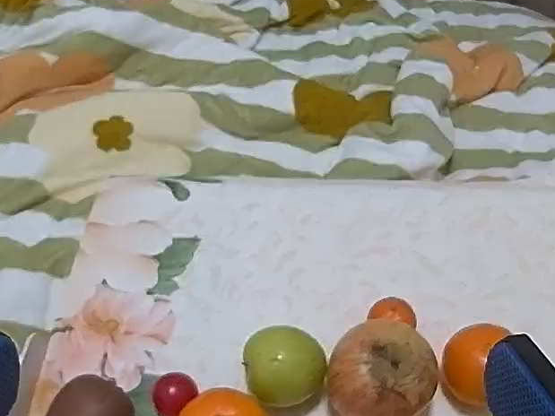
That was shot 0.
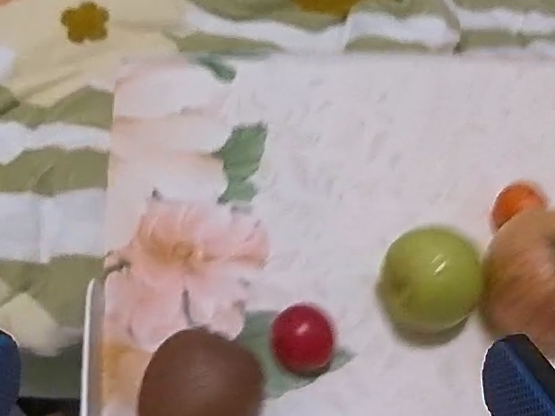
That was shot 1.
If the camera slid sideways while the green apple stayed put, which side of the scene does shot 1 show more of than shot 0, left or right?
Left
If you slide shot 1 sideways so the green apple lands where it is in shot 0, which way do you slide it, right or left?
Left
